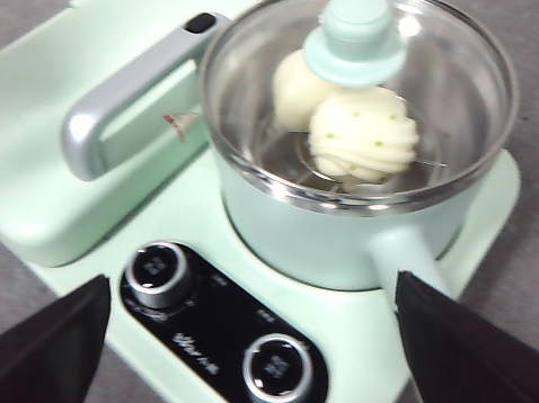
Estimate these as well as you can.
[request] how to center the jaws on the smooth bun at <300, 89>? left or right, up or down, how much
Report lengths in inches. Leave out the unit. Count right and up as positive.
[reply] 1.1, 0.3
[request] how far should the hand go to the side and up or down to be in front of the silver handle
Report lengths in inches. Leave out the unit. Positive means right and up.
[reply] -2.9, 0.3
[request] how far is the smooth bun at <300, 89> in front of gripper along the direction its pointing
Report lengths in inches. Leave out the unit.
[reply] 7.3
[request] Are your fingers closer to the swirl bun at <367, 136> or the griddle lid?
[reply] swirl bun
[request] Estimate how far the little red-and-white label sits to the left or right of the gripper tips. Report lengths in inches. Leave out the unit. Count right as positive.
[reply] -1.9
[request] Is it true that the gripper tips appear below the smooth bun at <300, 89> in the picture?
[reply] Yep
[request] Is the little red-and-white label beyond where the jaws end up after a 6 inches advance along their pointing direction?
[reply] Yep
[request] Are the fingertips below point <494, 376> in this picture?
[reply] Nope
